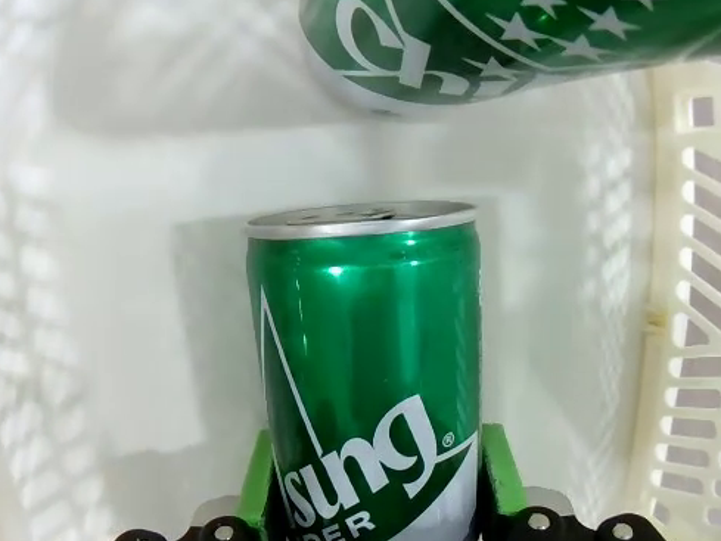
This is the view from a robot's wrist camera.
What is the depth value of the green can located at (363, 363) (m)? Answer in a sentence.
The depth of the green can located at (363, 363) is 0.097m.
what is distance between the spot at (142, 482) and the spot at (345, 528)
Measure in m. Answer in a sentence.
The spot at (345, 528) lies at a distance from the spot at (142, 482) of about 0.074m.
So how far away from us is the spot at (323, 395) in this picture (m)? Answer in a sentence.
The spot at (323, 395) lies at roughly 0.099m from the camera.
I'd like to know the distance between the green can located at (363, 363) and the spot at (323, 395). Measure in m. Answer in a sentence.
The estimated distance from the spot at (323, 395) to the green can located at (363, 363) is 0.010m.
